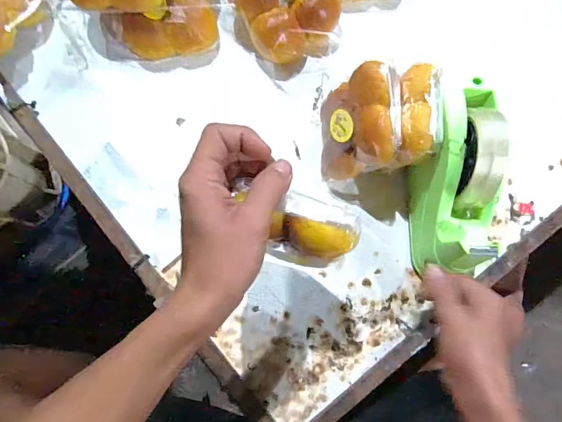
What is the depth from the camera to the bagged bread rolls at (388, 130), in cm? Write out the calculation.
Opposite edges: (376, 60), (376, 171)
Physical size across the view ≈ 11.7 cm
Size in the image = 171 - 60 = 111 px
Focal length ≈ 390 px
Distance from the camera = focal length × physical size / size in the image = 390 × 11.7 / 111 = 41.1 cm
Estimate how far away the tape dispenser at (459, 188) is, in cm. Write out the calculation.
Opposite edges: (458, 88), (458, 273)
Physical size across the view ≈ 18.8 cm
Size in the image = 273 - 88 = 185 px
Distance from the camera = focal length × physical size / size in the image = 390 × 18.8 / 185 = 39.6 cm
